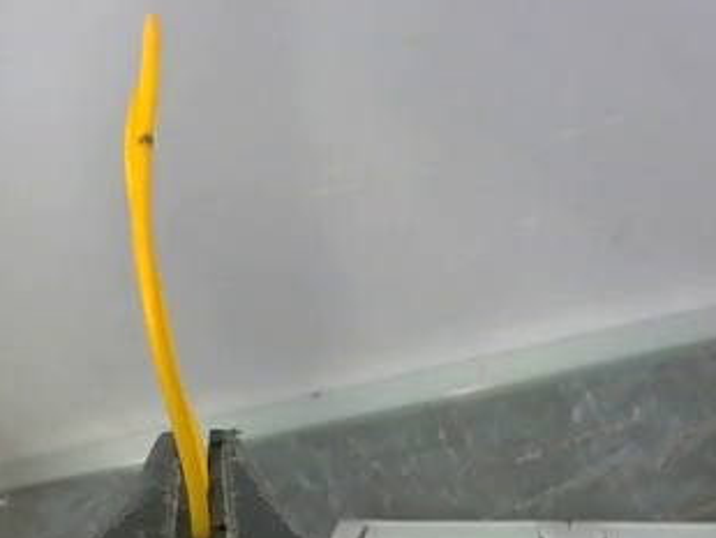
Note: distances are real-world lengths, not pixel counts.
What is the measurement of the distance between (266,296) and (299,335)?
45mm

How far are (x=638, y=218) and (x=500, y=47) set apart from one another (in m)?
0.156

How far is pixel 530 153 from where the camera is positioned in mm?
451

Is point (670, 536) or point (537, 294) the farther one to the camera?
point (537, 294)

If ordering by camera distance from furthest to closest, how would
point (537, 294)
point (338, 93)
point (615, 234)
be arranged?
point (537, 294) > point (615, 234) > point (338, 93)

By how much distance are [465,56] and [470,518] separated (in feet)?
0.857

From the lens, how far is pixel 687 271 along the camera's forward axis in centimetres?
55.6

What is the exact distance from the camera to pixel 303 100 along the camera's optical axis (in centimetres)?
39.6

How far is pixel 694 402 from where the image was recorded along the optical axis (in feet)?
1.779

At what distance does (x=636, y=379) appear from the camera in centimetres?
55.5

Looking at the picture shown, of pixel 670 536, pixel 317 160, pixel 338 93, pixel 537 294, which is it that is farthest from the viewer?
pixel 537 294

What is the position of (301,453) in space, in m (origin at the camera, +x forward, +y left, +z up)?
(0.555, 0.035, -0.115)

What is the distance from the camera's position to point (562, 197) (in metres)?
0.480

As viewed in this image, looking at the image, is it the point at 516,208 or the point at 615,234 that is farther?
the point at 615,234

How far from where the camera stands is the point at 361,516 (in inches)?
20.74

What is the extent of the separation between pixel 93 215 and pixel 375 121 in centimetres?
13.9

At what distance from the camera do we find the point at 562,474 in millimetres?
526

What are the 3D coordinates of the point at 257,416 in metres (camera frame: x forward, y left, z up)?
(0.583, 0.066, -0.096)

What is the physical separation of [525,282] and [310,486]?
0.567 ft

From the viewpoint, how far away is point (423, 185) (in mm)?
454

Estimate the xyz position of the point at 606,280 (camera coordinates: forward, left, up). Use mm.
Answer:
(547, -140, -8)

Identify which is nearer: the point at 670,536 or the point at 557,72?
the point at 557,72

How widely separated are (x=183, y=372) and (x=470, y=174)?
21.3 centimetres
